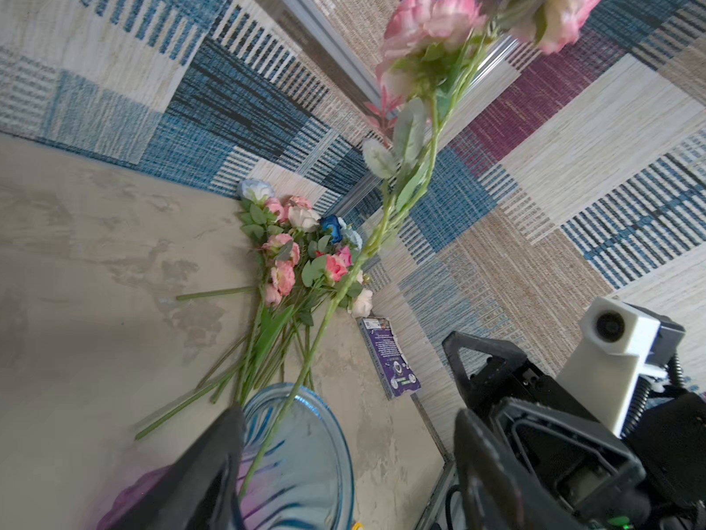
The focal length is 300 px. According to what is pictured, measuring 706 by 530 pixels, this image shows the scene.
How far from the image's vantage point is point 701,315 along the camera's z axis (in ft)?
1.799

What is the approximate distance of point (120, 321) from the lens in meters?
0.366

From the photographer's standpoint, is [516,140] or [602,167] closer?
[602,167]

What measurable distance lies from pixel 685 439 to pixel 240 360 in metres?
0.482

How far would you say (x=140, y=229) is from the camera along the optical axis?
0.459m

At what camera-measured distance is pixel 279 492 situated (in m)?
0.214

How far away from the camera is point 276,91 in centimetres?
56.8

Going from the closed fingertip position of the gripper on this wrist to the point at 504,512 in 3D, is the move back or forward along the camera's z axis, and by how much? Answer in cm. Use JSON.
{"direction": "back", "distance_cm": 2.2}

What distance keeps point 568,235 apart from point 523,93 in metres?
0.341

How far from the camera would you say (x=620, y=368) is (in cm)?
20.6

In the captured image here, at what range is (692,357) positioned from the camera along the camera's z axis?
55.4cm

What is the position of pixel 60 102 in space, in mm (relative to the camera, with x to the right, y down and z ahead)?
(-419, -218, 411)

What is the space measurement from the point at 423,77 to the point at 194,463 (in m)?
0.222

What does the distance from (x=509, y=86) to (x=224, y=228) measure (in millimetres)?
756

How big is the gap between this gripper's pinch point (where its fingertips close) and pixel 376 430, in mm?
574

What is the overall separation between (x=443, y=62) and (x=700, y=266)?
27.20 inches

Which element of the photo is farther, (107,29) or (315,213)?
(315,213)

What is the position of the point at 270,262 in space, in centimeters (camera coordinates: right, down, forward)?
(-16.5, -0.6, 58.7)

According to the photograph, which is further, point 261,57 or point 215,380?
point 261,57

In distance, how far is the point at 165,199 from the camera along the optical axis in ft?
1.740

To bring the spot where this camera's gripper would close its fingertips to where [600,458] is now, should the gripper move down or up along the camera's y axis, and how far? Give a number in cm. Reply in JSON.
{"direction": "down", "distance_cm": 5.6}

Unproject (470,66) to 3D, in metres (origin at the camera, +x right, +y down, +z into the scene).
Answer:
(0.076, -0.120, 0.188)

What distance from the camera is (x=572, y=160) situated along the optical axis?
658 millimetres

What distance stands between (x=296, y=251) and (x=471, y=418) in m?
0.549

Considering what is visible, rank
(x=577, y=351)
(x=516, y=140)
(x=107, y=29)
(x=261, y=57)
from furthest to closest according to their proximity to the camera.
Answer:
(x=516, y=140) > (x=261, y=57) > (x=107, y=29) > (x=577, y=351)

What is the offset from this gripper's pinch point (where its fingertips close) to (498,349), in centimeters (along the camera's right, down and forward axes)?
(12.2, 1.6, 15.1)

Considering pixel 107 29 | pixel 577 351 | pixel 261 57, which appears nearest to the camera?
pixel 577 351
